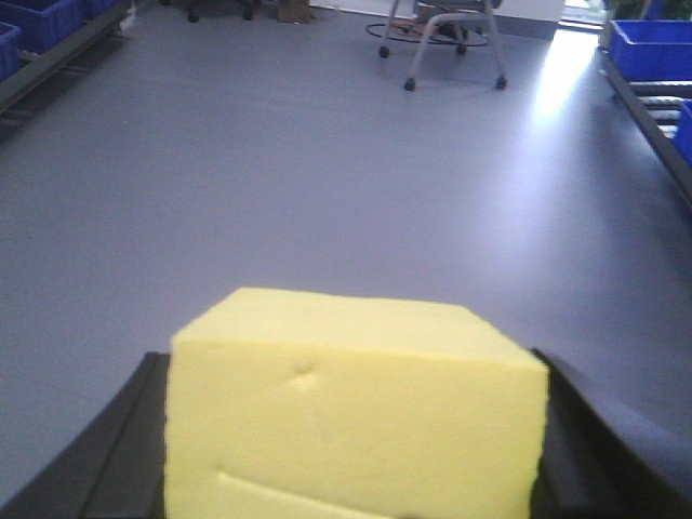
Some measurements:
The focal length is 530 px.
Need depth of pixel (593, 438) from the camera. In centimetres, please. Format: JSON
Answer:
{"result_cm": 9}
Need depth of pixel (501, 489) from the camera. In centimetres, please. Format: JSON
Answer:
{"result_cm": 9}
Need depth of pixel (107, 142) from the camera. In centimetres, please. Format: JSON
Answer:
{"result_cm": 209}
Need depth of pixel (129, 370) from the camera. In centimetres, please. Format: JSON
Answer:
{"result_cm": 127}
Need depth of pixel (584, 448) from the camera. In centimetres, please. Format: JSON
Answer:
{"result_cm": 10}
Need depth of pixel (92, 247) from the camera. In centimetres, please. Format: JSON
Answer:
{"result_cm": 160}
